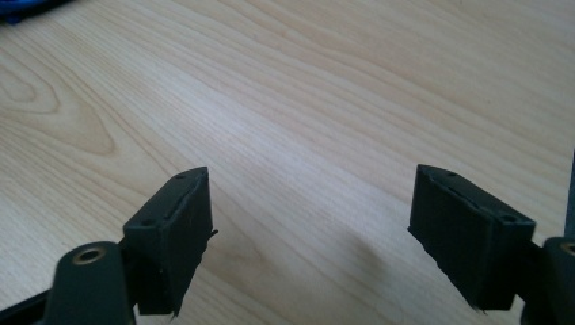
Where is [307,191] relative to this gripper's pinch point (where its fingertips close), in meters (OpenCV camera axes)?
(0.000, 0.006, 0.014)

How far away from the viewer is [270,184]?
0.416 feet

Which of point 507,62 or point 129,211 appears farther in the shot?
point 507,62

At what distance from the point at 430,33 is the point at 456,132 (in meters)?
0.08

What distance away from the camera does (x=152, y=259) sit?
0.06 meters

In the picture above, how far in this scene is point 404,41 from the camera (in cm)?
18.8

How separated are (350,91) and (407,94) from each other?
3.3 centimetres

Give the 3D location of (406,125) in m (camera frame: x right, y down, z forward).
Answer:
(0.061, -0.019, 0.152)

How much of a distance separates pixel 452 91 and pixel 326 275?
5.09 inches

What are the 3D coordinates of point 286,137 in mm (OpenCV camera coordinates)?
(0, -12, 140)

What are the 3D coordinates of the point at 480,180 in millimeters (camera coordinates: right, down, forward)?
(92, 9, 139)

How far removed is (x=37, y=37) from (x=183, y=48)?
0.252ft

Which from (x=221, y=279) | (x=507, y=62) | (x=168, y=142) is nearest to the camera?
(x=221, y=279)

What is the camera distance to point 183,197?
0.07 metres

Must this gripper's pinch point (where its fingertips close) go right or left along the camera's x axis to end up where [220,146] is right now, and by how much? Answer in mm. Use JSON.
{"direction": "left", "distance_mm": 39}

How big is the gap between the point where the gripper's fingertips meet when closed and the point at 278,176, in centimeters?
2.1

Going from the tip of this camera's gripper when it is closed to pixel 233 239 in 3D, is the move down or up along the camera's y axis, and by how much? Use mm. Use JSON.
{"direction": "down", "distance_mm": 23}

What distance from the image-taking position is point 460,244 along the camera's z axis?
7.2 centimetres

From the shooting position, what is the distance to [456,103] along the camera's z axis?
0.16 m

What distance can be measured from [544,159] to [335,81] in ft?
0.37

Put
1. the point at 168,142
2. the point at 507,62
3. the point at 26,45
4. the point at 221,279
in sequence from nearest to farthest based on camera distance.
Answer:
the point at 221,279, the point at 168,142, the point at 26,45, the point at 507,62

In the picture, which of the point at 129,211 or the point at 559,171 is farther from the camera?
the point at 559,171

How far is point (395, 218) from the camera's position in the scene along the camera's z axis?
125mm

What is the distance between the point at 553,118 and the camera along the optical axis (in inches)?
6.49

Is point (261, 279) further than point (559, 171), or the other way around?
point (559, 171)

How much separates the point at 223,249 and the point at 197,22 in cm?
13.8

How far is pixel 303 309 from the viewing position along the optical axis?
10.3cm
